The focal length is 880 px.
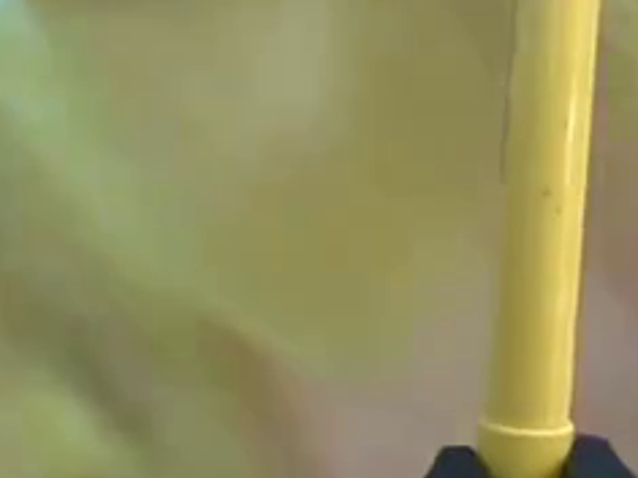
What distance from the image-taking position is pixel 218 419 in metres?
0.20

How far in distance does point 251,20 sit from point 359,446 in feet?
0.35

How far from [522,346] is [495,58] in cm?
12.8

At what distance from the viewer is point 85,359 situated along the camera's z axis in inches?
8.39

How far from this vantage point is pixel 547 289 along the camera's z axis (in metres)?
0.10

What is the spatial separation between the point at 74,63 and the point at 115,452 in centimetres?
9.6

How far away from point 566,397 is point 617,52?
0.429 ft

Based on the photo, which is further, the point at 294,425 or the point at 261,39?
the point at 261,39

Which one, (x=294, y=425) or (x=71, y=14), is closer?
(x=294, y=425)

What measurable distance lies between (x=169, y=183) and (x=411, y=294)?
6.5cm

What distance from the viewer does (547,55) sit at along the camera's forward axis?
100 mm

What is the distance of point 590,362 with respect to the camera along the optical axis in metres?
0.19

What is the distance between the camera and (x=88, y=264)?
0.22m

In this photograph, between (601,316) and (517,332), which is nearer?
(517,332)

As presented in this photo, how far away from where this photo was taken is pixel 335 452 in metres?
0.20

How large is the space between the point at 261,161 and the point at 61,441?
81 millimetres

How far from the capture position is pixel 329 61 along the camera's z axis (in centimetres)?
22.0

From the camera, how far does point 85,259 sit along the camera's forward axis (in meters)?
0.22

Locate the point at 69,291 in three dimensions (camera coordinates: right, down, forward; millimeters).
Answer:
(-58, 13, 217)

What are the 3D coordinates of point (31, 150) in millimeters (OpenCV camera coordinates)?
(-69, -21, 227)

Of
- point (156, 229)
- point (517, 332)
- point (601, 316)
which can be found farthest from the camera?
point (156, 229)

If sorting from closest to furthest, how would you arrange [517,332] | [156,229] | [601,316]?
[517,332]
[601,316]
[156,229]

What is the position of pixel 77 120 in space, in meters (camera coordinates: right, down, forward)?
(-0.058, -0.028, 0.227)
